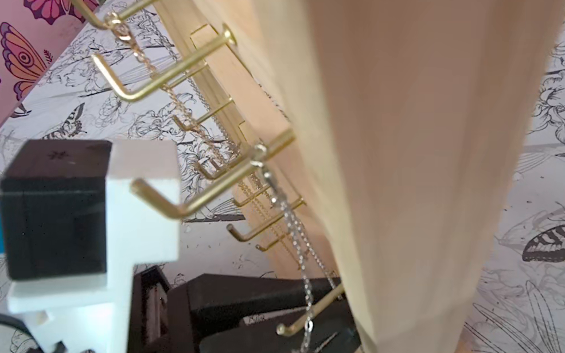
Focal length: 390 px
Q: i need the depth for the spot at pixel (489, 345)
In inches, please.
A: 11
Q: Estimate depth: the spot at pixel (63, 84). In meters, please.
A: 0.62
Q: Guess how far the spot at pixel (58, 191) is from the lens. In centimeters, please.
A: 11
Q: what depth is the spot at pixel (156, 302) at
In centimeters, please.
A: 17
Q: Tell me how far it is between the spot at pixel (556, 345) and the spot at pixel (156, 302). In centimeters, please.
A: 26
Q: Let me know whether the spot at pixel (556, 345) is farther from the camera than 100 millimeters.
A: Yep.
